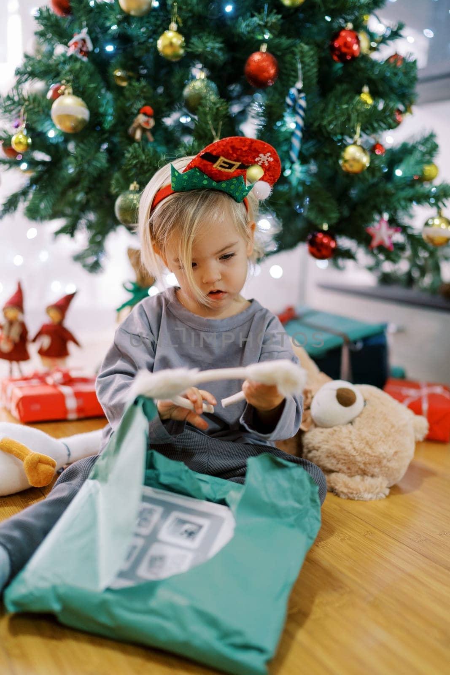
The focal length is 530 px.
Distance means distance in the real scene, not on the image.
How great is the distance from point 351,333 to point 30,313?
0.99 metres

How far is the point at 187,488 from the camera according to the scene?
0.69m

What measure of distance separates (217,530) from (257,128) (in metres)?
0.79

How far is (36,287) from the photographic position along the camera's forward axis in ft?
5.49

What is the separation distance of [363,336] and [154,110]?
771mm

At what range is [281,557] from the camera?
591 mm

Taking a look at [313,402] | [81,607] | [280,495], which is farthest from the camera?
[313,402]

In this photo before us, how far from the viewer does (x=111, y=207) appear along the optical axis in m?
1.21

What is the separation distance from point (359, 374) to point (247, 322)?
66 cm

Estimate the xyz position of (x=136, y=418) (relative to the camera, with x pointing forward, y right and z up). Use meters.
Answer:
(0.62, -0.10, -0.09)

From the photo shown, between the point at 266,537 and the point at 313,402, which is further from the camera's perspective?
the point at 313,402

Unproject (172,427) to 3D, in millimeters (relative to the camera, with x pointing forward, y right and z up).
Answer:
(784, -77, -132)

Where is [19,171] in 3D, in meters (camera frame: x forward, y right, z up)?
(1.16, -0.45, 0.36)

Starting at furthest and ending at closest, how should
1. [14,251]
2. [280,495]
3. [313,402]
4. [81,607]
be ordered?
[14,251]
[313,402]
[280,495]
[81,607]

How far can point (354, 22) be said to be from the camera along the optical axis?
107 centimetres

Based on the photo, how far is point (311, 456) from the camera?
97cm

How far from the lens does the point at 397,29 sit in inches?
45.0

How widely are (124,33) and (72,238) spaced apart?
1.56ft

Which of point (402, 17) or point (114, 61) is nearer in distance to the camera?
point (114, 61)

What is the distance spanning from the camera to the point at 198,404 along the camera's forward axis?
68 centimetres

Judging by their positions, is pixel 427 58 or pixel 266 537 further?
pixel 427 58

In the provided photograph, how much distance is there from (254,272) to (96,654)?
65 centimetres

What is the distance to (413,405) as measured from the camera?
127cm
